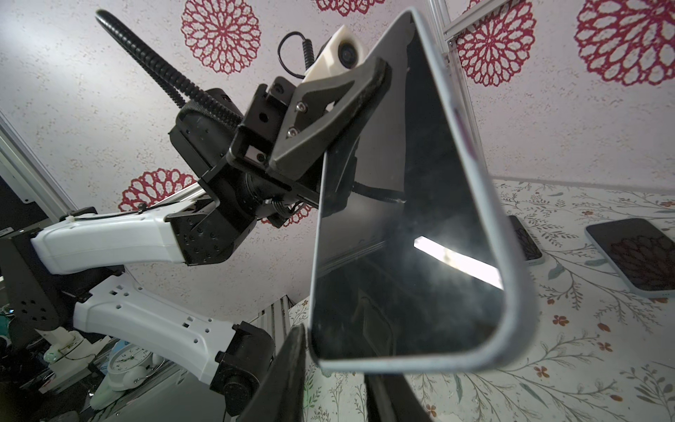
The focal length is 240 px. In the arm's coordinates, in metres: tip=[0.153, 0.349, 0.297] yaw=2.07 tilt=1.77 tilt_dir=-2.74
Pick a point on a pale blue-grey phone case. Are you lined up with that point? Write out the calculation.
Pale blue-grey phone case: pixel (512, 292)
Spot straight below the gripper: (333, 339)
Offset right in the image ≈ 0.049 m
Offset up in the image ≈ -0.043 m (as if seen from straight overhead; perspective puts the point's pixel above the landing spot)
Image right, in the arm's axes = (cos(yaw), sin(yaw)) = (cos(2.07), sin(2.07)) = (-0.479, 0.878)
Image up, in the arm's axes = (-sin(yaw), cos(yaw)) = (-0.878, -0.479)
Move = offset right · image right + offset up · image up = 0.049 · (-0.479, 0.878) + (-0.043) · (-0.878, -0.479) = (0.014, 0.064) m
Goal = tip + move = (0.153, 0.349) + (0.014, 0.064) = (0.167, 0.413) m
Length of the move = √(0.014² + 0.064²) = 0.066 m
Lined up (within 0.02 m)? 0.066 ≥ 0.02, so no
